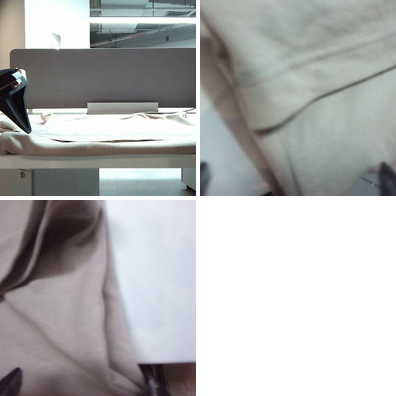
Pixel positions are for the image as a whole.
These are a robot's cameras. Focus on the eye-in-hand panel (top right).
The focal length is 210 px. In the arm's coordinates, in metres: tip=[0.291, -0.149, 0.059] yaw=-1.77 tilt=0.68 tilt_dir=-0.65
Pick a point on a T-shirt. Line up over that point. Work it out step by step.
T-shirt: pixel (346, 72)
Going straight down, the gripper lands at: (285, 162)
Error right in the image ≈ 0.039 m
Error up in the image ≈ 0.050 m
Image right, in the arm's axes = (cos(yaw), sin(yaw)) = (cos(-1.77), sin(-1.77)) = (-0.198, -0.980)
Image up, in the arm's axes = (-sin(yaw), cos(yaw)) = (0.980, -0.198)
Move = error right × image right + error up × image up = 0.039 × (-0.198, -0.980) + 0.050 × (0.980, -0.198) = (0.041, -0.048) m
Target = tip + move = (0.291, -0.149) + (0.041, -0.048) = (0.332, -0.197) m
Distance to move = √(0.041² + (-0.048)²) = 0.063 m
Lined up before moving (within 0.02 m)? 0.063 ≥ 0.02, so no
